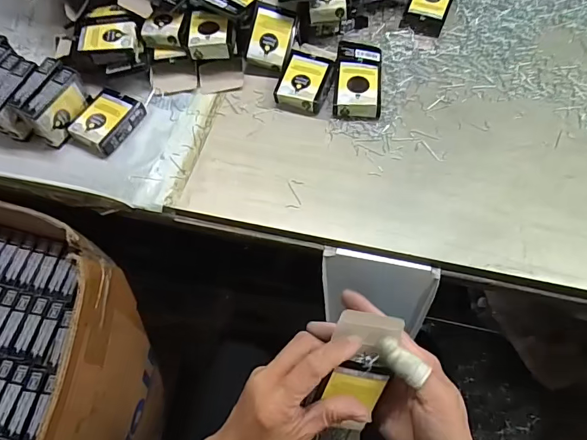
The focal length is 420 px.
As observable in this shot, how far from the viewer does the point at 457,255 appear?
0.415 m

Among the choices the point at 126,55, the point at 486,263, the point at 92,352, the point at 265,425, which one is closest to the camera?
the point at 265,425

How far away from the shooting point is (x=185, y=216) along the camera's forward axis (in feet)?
1.522

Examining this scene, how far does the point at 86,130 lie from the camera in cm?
49.1

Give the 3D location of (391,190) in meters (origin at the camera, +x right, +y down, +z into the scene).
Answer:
(0.106, -0.031, 0.455)

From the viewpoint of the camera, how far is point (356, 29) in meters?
0.576

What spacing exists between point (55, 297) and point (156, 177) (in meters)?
0.192

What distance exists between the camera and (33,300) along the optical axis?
509mm

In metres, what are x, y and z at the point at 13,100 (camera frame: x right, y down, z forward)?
(-0.304, -0.130, 0.474)

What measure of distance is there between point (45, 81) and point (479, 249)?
1.631 feet

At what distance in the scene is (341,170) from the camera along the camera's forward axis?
1.544 feet

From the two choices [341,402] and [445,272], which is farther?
[445,272]

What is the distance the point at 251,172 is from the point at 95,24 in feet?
0.917

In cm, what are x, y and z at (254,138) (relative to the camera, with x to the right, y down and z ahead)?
(-4.5, -9.5, 49.7)

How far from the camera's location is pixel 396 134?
0.488 m

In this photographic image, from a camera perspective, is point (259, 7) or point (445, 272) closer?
point (445, 272)

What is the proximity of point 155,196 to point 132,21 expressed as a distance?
235 mm

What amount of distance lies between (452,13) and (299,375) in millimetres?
528

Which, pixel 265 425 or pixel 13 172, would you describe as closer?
pixel 265 425

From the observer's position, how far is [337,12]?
52.8 cm

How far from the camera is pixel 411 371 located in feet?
0.986

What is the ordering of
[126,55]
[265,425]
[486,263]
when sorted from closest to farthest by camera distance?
1. [265,425]
2. [486,263]
3. [126,55]

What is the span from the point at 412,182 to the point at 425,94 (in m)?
0.130
